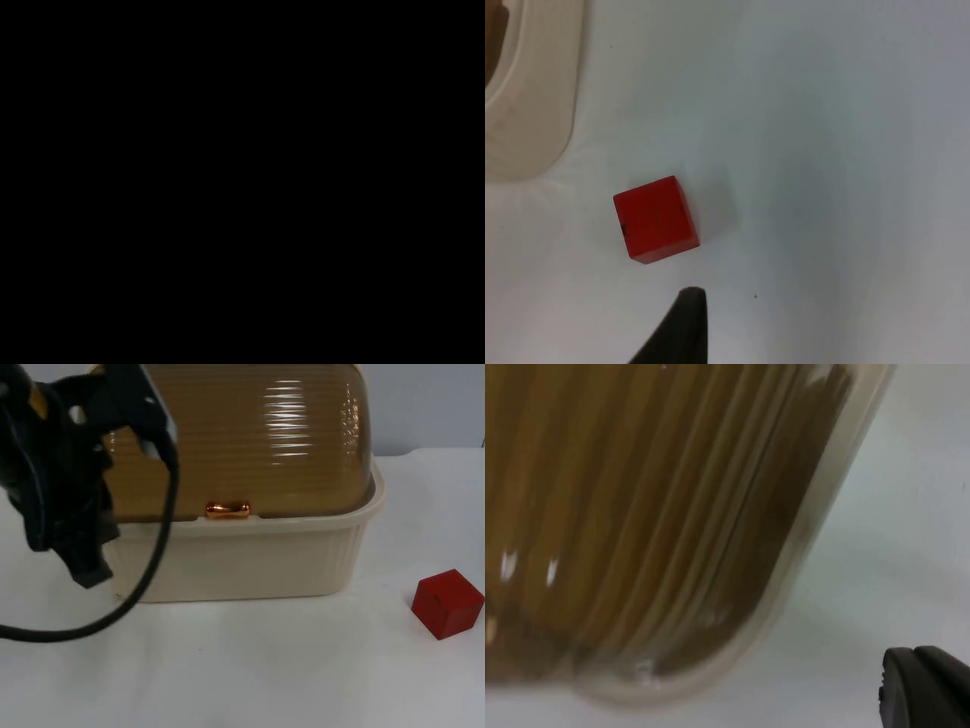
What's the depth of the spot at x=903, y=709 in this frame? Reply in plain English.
The distance from the camera to the spot at x=903, y=709 is 10.0 cm.
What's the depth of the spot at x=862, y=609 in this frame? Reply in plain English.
The distance from the camera to the spot at x=862, y=609 is 27.4 cm.
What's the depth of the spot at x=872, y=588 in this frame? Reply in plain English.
The distance from the camera to the spot at x=872, y=588 is 27.2 cm.
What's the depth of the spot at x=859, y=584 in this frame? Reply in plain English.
The distance from the camera to the spot at x=859, y=584 is 27.4 cm.
